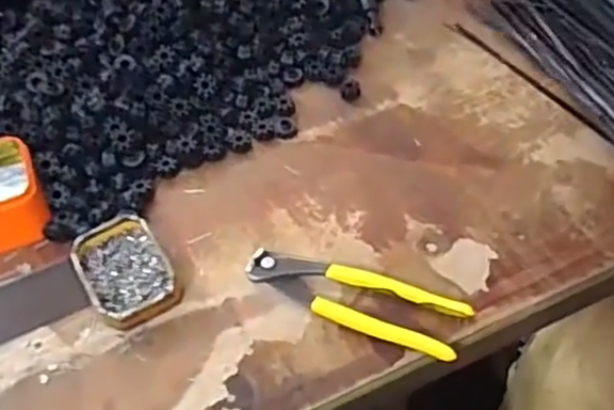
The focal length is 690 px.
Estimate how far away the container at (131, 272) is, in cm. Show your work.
Edges: (102, 225), (148, 319)
Actual size parallel to the image plane ~ 8.0 cm
Size in the image = sqrt((148 - 102)**2 + (319 - 225)**2) = 105 px
Depth = focal length * actual size / size in the image = 690 * 8.0 / 105 = 52.6 cm
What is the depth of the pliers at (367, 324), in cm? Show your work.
Edges: (247, 276), (455, 351)
Actual size parallel to the image plane ~ 16.2 cm
Size in the image = sqrt((455 - 247)**2 + (351 - 276)**2) = 221 px
Depth = focal length * actual size / size in the image = 690 * 16.2 / 221 = 50.6 cm
